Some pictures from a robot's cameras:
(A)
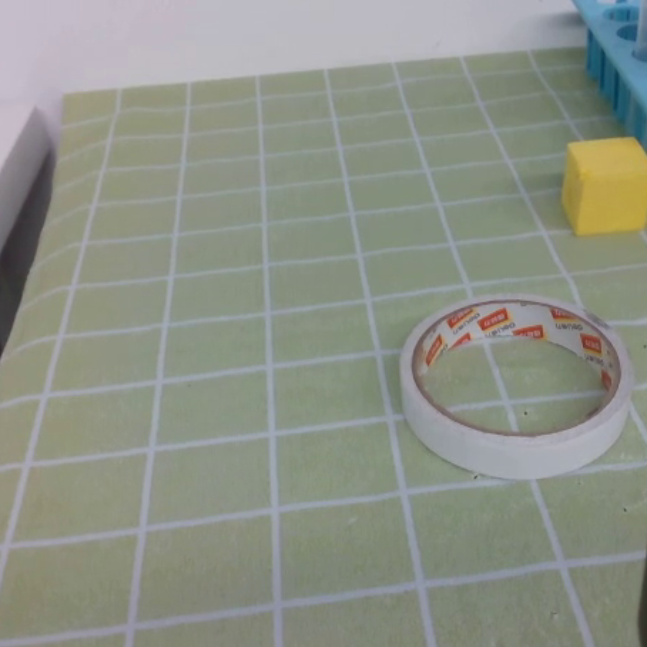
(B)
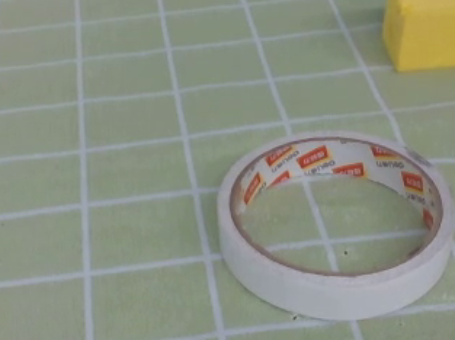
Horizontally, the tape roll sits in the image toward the right.
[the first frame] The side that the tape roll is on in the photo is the right.
